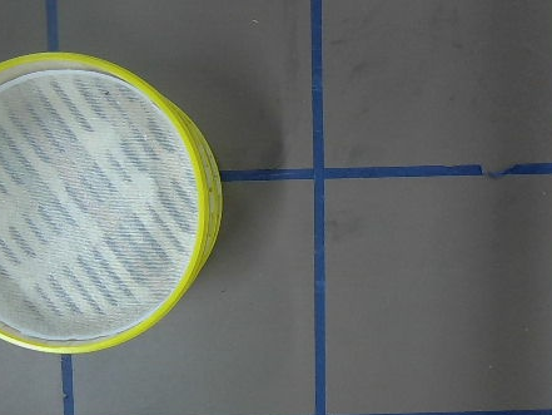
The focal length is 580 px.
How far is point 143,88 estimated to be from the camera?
1.393ft

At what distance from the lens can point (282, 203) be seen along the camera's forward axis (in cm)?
55.1

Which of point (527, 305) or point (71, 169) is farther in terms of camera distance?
point (527, 305)

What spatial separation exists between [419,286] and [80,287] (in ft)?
1.012

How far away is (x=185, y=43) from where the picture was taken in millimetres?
546

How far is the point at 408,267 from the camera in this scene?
0.554 m

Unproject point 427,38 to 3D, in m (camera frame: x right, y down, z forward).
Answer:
(0.140, -0.156, 0.548)

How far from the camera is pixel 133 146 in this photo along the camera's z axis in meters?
0.462

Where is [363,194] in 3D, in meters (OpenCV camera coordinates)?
(0.083, -0.012, 0.552)

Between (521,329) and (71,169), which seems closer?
(71,169)

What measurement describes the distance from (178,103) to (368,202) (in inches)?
7.90

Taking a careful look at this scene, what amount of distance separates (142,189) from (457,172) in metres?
0.291

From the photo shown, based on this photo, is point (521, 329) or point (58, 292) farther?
point (521, 329)

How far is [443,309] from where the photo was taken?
556mm

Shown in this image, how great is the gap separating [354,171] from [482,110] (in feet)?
0.429

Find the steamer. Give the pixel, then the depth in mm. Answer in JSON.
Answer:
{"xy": [63, 203], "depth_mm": 465}

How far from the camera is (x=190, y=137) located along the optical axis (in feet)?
1.404

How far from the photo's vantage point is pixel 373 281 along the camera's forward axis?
554mm
